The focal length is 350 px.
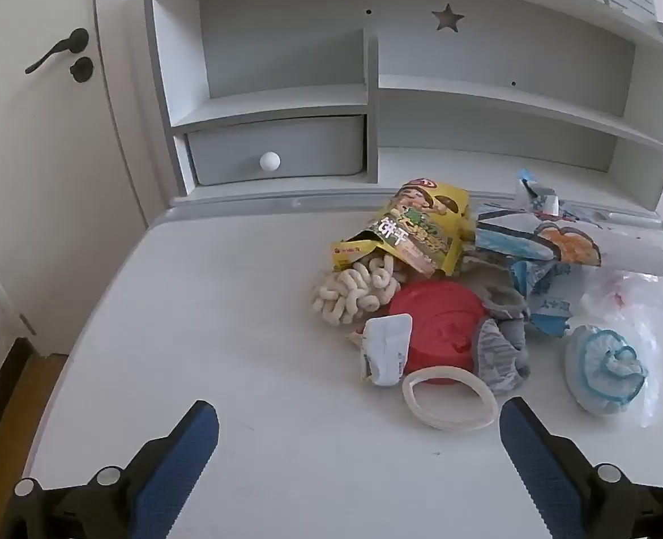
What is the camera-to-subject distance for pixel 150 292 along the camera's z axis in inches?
11.66

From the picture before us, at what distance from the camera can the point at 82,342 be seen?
0.25 meters

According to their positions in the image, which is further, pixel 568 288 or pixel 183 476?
pixel 568 288

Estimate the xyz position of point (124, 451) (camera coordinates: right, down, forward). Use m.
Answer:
(-0.139, 0.113, 0.176)

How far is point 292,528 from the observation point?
14.3 centimetres

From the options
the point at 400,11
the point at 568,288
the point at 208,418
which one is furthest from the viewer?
the point at 400,11

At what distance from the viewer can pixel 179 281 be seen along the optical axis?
0.997ft

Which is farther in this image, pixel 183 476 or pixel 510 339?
pixel 510 339

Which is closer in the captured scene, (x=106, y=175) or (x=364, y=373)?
(x=364, y=373)

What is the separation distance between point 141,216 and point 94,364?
51.7 centimetres

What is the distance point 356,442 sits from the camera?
0.18 metres

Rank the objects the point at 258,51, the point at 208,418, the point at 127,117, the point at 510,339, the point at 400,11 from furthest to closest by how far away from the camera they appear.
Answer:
the point at 127,117 > the point at 258,51 > the point at 400,11 > the point at 510,339 > the point at 208,418

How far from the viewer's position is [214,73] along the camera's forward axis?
464 millimetres

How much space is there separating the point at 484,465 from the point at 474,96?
0.37m

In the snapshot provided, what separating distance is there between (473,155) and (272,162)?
12.64 inches

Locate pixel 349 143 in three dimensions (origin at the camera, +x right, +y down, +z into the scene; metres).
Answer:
(0.021, -0.157, 0.412)

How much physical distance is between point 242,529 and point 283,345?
129 millimetres

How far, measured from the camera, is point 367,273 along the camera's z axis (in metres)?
0.24

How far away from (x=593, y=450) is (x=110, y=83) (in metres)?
0.81

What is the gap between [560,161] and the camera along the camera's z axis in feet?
1.69

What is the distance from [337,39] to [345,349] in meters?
0.44

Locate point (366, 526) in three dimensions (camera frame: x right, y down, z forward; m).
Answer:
(0.016, 0.131, 0.143)

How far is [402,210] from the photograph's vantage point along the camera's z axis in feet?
0.86
